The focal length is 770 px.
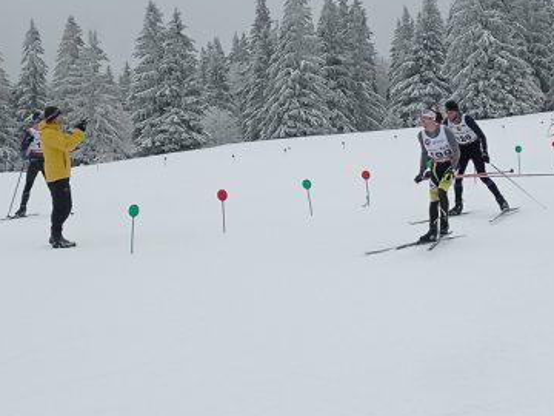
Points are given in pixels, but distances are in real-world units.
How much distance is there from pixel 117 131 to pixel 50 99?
644 centimetres

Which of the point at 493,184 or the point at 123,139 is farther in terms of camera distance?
the point at 123,139

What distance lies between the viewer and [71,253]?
43.7 ft

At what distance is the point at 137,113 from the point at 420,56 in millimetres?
21747

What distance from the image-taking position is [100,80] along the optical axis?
59803 mm

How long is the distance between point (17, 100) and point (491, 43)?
36025 mm

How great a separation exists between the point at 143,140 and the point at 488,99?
2498 cm

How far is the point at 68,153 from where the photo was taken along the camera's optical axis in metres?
14.0

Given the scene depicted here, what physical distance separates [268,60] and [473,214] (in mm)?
56730

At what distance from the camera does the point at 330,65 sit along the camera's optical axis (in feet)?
210

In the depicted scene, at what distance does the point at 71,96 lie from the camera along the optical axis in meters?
59.6

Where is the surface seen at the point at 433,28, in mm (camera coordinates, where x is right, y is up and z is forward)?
(12277, 14037, 59095)

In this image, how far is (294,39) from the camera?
56957 mm

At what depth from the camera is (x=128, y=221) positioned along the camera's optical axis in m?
17.9

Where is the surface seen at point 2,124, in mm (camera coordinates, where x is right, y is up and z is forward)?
(-21008, 6516, 61223)

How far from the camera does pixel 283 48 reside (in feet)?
191

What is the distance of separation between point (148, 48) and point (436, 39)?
2178cm

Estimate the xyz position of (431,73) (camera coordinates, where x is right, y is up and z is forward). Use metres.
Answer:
(11.98, 10.40, 58.30)

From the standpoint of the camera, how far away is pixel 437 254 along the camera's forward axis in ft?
35.1
